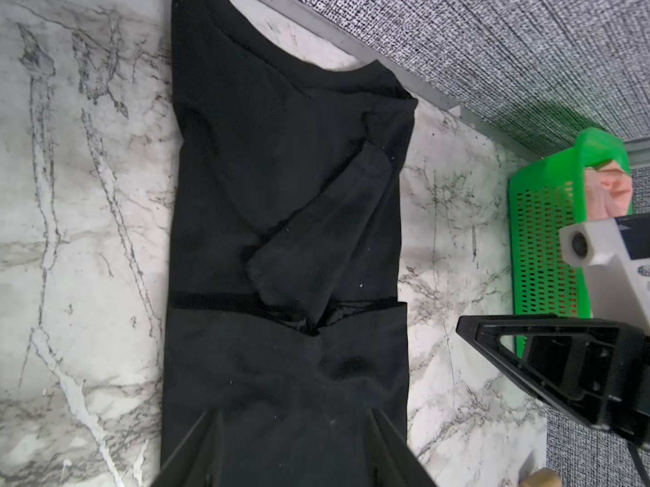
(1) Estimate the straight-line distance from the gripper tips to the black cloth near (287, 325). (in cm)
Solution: 14.5
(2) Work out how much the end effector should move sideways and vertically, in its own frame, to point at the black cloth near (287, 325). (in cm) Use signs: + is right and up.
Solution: -0.1, -7.0
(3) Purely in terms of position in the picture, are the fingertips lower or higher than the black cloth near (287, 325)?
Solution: lower
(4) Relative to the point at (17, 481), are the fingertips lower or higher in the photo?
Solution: higher
